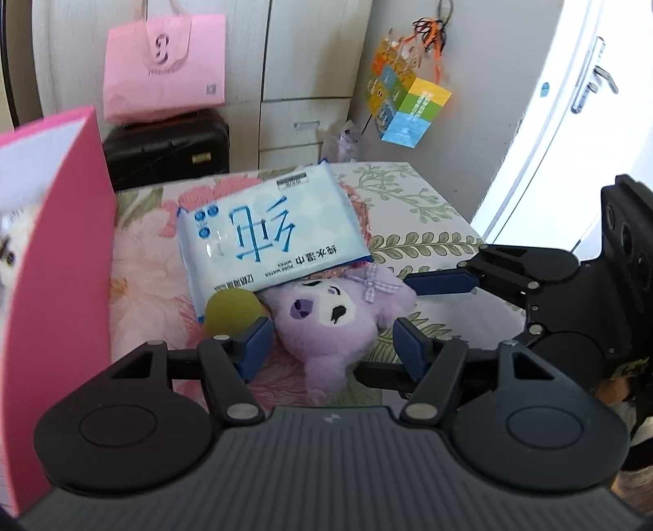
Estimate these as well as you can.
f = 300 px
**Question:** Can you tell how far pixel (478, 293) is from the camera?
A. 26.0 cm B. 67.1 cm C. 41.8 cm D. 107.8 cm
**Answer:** A

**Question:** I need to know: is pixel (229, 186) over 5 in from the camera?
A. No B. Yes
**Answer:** B

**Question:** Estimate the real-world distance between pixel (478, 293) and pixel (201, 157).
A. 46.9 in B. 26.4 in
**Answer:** B

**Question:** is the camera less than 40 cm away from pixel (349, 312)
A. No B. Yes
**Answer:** B

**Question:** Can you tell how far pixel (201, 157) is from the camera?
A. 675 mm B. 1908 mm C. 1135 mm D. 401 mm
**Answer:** A

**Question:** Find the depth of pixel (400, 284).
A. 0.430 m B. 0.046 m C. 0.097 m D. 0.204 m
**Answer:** D

